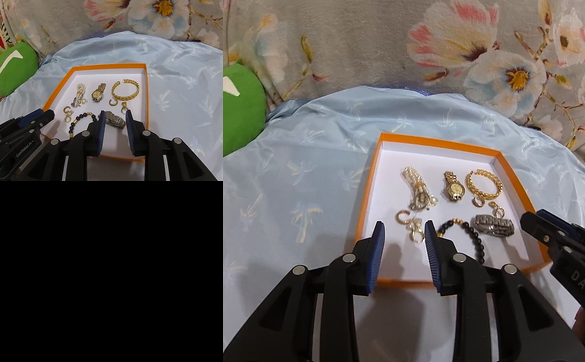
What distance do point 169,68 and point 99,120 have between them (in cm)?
21.6

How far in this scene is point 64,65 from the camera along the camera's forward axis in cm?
33.7

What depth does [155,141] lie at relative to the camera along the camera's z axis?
67 mm

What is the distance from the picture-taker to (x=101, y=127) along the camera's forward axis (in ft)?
0.297

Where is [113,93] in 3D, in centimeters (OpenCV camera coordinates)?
(0.5, 0.6, 21.8)

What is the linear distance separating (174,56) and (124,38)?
0.484 ft

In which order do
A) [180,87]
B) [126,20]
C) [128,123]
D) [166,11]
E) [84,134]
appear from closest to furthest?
[84,134] → [128,123] → [180,87] → [166,11] → [126,20]

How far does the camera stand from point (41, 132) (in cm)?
17.8

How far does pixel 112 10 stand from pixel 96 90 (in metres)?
0.262

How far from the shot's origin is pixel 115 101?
20.7cm

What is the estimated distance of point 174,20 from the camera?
23.5 centimetres

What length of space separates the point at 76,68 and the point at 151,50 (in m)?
0.217

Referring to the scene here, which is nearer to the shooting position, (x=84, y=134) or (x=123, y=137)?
(x=84, y=134)

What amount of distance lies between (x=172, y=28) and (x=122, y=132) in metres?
0.356

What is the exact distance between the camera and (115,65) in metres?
0.254

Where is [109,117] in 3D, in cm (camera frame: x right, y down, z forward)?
(-0.3, 4.4, 16.6)

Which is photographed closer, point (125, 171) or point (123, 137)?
point (125, 171)

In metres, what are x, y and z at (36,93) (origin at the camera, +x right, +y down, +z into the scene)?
(-0.254, 0.010, 0.283)

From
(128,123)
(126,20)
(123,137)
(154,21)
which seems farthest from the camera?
(126,20)

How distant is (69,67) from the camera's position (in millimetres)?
329

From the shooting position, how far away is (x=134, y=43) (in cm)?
26.4

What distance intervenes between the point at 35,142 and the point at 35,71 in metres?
0.489

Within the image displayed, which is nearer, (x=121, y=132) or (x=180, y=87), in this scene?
(x=121, y=132)
